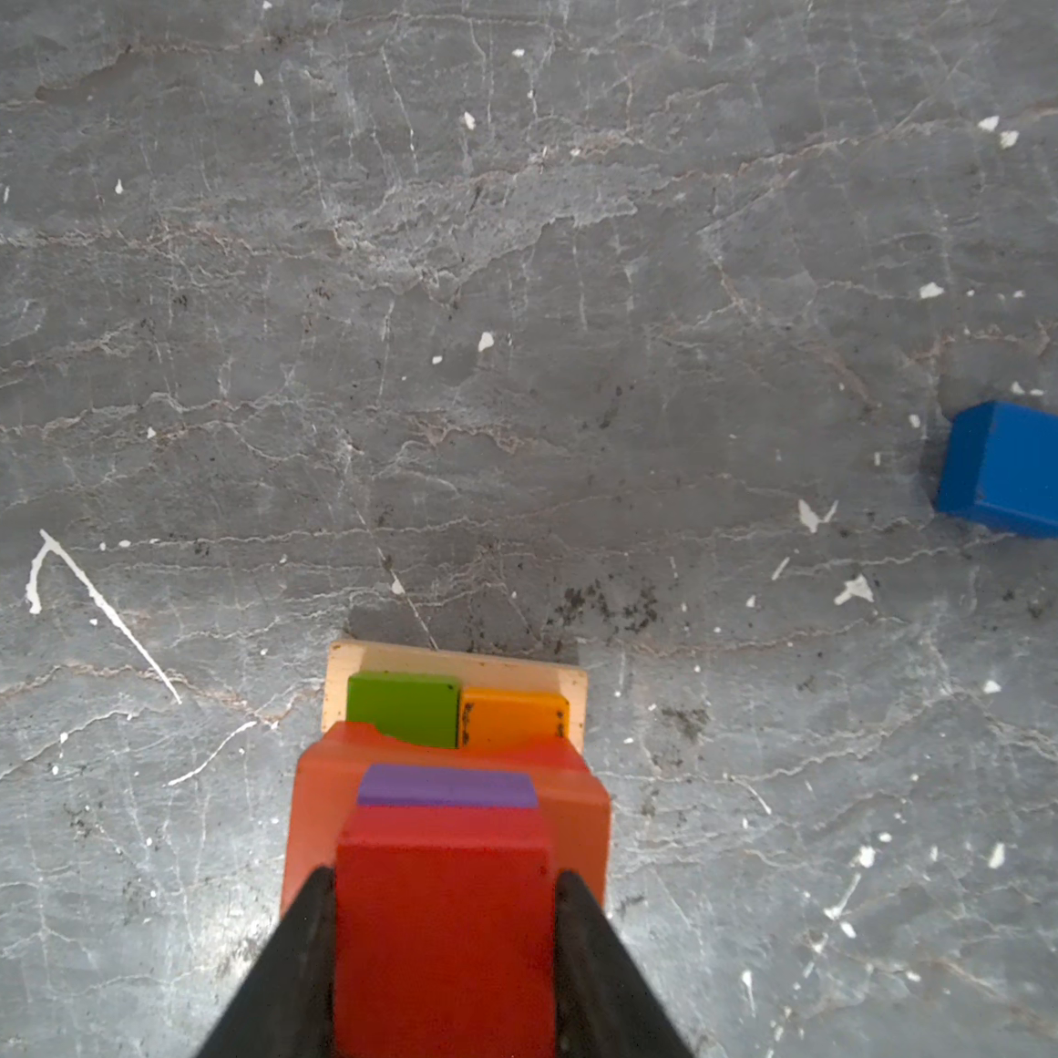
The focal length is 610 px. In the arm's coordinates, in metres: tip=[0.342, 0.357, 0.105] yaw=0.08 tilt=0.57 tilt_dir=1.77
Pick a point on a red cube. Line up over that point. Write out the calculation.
Red cube: at (444, 996)
Going straight down, the gripper lands at: (438, 900)
Gap right in the picture: about 0.003 m
Gap up in the picture: about -0.006 m
Picture right, in the arm's axes = (cos(yaw), sin(yaw)) = (cos(0.08), sin(0.08)) = (0.997, 0.080)
Picture up, in the arm's axes = (-sin(yaw), cos(yaw)) = (-0.080, 0.997)
Move = gap right * picture right + gap up * picture up = 0.003 * (0.997, 0.080) + (-0.006) * (-0.080, 0.997) = (0.003, -0.006) m
Target = tip + move = (0.342, 0.357) + (0.003, -0.006) = (0.345, 0.351) m
Length of the move = sqrt(0.003^2 + (-0.006)^2) = 0.007 m
Lined up already (within 0.02 m)? 0.007 < 0.02, so yes
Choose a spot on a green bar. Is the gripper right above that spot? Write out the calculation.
Green bar: at (407, 703)
Going straight down, the gripper lands at: (438, 900)
Gap right in the picture: about -0.013 m
Gap up in the picture: about 0.019 m
Picture right, in the arm's axes = (cos(yaw), sin(yaw)) = (cos(0.08), sin(0.08)) = (0.997, 0.080)
Picture up, in the arm's axes = (-sin(yaw), cos(yaw)) = (-0.080, 0.997)
Move = gap right * picture right + gap up * picture up = -0.013 * (0.997, 0.080) + 0.019 * (-0.080, 0.997) = (-0.014, 0.018) m
Target = tip + move = (0.342, 0.357) + (-0.014, 0.018) = (0.328, 0.375) m
Length of the move = sqrt((-0.014)^2 + 0.018^2) = 0.023 m
Lined up (within 0.02 m)? 0.023 >= 0.02, so no
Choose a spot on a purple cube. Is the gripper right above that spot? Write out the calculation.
Purple cube: at (395, 784)
Going straight down, the gripper lands at: (438, 900)
Gap right in the picture: about -0.007 m
Gap up in the picture: about 0.015 m
Picture right, in the arm's axes = (cos(yaw), sin(yaw)) = (cos(0.08), sin(0.08)) = (0.997, 0.080)
Picture up, in the arm's axes = (-sin(yaw), cos(yaw)) = (-0.080, 0.997)
Move = gap right * picture right + gap up * picture up = -0.007 * (0.997, 0.080) + 0.015 * (-0.080, 0.997) = (-0.008, 0.014) m
Target = tip + move = (0.342, 0.357) + (-0.008, 0.014) = (0.334, 0.371) m
Length of the move = sqrt((-0.008)^2 + 0.014^2) = 0.016 m
Lined up (within 0.02 m)? 0.016 < 0.02, so yes
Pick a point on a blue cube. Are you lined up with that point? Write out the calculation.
Blue cube: at (1022, 457)
Going straight down, the gripper lands at: (438, 900)
Gap right in the picture: about 0.157 m
Gap up in the picture: about 0.081 m
Picture right, in the arm's axes = (cos(yaw), sin(yaw)) = (cos(0.08), sin(0.08)) = (0.997, 0.080)
Picture up, in the arm's axes = (-sin(yaw), cos(yaw)) = (-0.080, 0.997)
Move = gap right * picture right + gap up * picture up = 0.157 * (0.997, 0.080) + 0.081 * (-0.080, 0.997) = (0.150, 0.093) m
Target = tip + move = (0.342, 0.357) + (0.150, 0.093) = (0.492, 0.450) m
Length of the move = sqrt(0.150^2 + 0.093^2) = 0.176 m
Lined up (within 0.02 m)? 0.176 >= 0.02, so no
